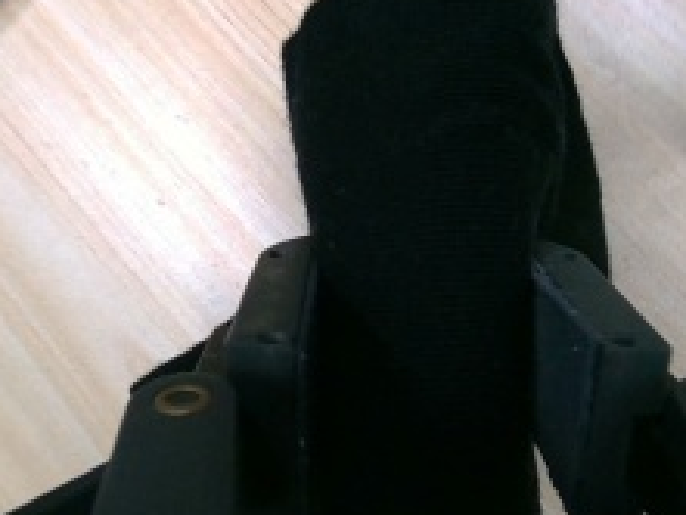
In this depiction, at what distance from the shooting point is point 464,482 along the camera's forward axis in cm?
8.7

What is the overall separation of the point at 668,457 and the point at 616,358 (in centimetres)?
1.1

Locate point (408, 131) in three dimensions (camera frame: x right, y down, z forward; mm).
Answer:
(9, -17, 89)

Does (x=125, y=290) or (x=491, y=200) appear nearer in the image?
(x=491, y=200)

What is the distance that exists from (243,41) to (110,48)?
36mm

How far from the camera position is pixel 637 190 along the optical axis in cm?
14.4

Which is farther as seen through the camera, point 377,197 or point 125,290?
point 125,290

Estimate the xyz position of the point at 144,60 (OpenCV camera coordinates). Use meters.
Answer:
(-0.050, -0.050, 0.171)

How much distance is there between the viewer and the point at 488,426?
8.7cm

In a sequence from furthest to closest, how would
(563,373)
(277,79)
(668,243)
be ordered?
(277,79), (668,243), (563,373)

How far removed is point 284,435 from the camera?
7.4 centimetres

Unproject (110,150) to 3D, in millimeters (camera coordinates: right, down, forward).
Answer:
(-59, -27, 172)

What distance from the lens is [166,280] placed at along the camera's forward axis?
16.7cm

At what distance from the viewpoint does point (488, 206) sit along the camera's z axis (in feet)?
0.287

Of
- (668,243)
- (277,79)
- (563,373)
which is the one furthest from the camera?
(277,79)

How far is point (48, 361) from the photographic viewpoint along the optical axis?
0.173 metres

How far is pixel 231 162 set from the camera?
0.165m

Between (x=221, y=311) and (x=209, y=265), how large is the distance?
12 millimetres

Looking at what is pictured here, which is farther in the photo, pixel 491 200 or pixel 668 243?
pixel 668 243

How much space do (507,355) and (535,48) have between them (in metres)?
0.041

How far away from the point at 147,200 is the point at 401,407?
0.104m

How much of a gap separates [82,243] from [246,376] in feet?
0.379

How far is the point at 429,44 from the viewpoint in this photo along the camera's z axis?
0.290 ft
